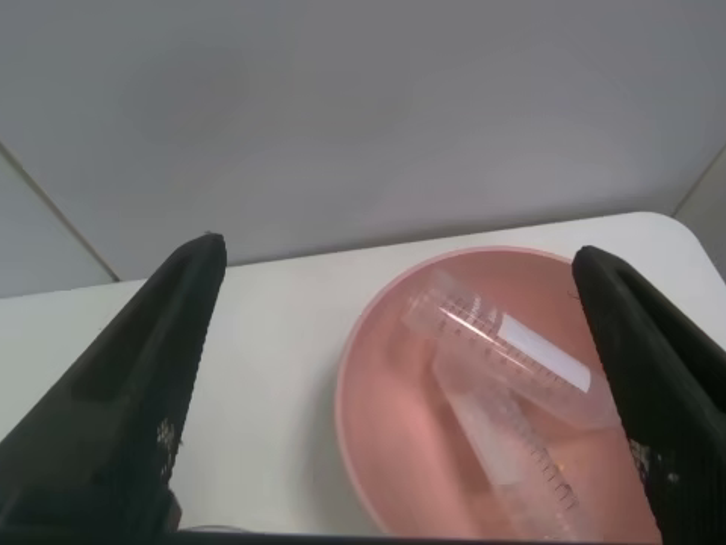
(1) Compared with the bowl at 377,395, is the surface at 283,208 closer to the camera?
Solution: nope
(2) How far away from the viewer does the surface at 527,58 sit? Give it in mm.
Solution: 229
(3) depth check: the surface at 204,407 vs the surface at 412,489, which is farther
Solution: surface at 204,407
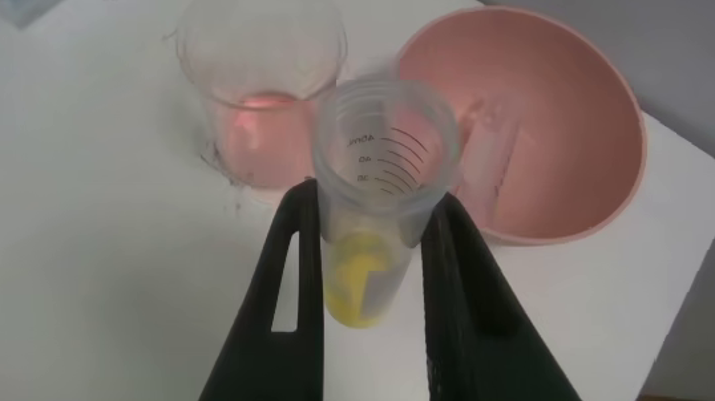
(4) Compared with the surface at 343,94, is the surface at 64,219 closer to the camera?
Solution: nope
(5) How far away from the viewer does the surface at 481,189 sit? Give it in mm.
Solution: 291
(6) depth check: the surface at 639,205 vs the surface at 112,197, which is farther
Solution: surface at 639,205
